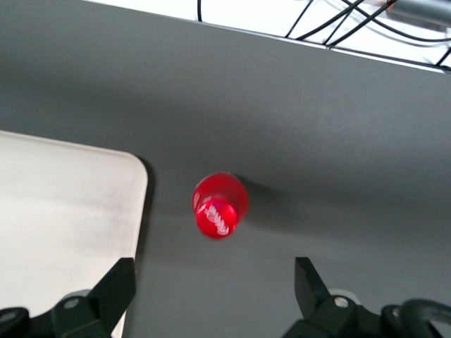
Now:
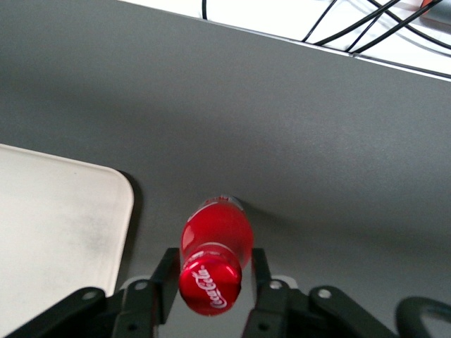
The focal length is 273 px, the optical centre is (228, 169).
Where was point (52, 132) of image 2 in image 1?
[74, 125]
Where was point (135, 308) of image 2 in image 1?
on the gripper
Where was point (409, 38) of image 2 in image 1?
[377, 30]
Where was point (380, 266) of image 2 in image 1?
[357, 226]
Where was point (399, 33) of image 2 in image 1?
[368, 26]
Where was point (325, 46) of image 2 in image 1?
[305, 40]
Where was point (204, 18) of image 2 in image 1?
[199, 20]
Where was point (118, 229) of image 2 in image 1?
[135, 205]
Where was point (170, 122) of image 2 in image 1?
[175, 112]
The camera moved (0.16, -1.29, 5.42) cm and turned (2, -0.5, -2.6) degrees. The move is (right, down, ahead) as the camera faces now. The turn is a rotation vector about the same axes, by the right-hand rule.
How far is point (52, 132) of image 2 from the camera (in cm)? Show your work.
Match in image 1: (74, 125)
Lens distortion: small
Corrected for the turn = (74, 125) rotated by (-2, 0.5, 2.6) degrees = (80, 128)
Disparity in x = 80 - 52 = 28 px
Pixels from centre = 80 - 228 = -148 px
Depth = (focal length × move right - pixels from centre × move ahead) / disparity = (273 × 0.16 - (-148) × 5.42) / 28 = (43.68 - (-802.16)) / 28 = 845.84 / 28 = 30.2 cm
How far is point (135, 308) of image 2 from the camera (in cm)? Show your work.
Match in image 1: it moves with the camera, so can't triangulate
Depth ≈ 8.9 cm
